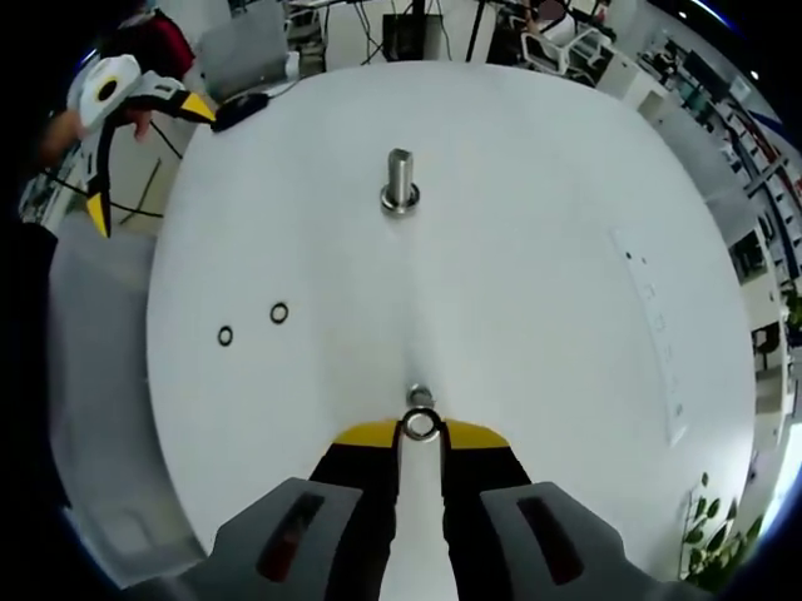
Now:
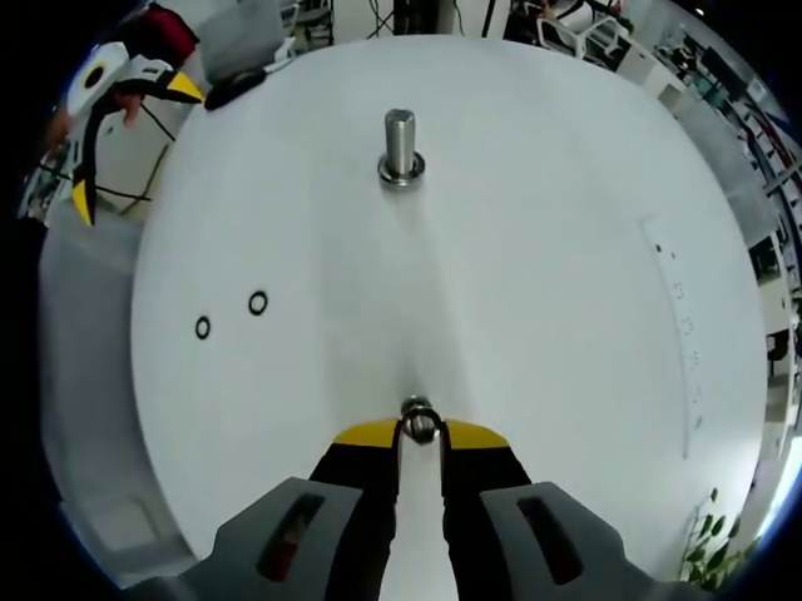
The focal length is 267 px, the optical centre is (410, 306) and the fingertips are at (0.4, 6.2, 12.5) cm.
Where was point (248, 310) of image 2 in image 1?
[270, 319]
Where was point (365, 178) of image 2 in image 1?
[367, 205]
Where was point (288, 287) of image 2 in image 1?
[299, 300]
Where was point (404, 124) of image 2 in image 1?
[404, 163]
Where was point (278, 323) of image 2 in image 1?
[291, 333]
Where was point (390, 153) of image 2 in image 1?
[391, 185]
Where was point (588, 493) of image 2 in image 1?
[583, 488]
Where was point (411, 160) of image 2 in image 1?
[409, 191]
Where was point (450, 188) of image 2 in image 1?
[443, 211]
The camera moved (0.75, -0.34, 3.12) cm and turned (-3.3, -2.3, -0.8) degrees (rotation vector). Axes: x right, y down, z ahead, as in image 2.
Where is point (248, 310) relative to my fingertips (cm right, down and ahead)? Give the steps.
Same point in image 1: (270, 319)
Lens distortion: too large to triangulate
Depth by eye ≈ 17.2 cm
Right of the camera ≈ -12.1 cm
Down from the camera ≈ 0.3 cm
From the fingertips = (right, down, depth) − fingertips = (-12.1, 0.3, 17.2) − (0.4, 6.2, 12.5) = (-12.5, -5.9, 4.7) cm
Between the fingers? no
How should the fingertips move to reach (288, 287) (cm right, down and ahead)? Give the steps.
Same point in image 1: (299, 300)
Lens distortion: too large to triangulate
Depth by eye ≈ 17.6 cm
Right of the camera ≈ -8.7 cm
Down from the camera ≈ -1.4 cm
From the fingertips = (right, down, depth) − fingertips = (-8.7, -1.4, 17.6) − (0.4, 6.2, 12.5) = (-9.1, -7.6, 5.1) cm
Between the fingers? no
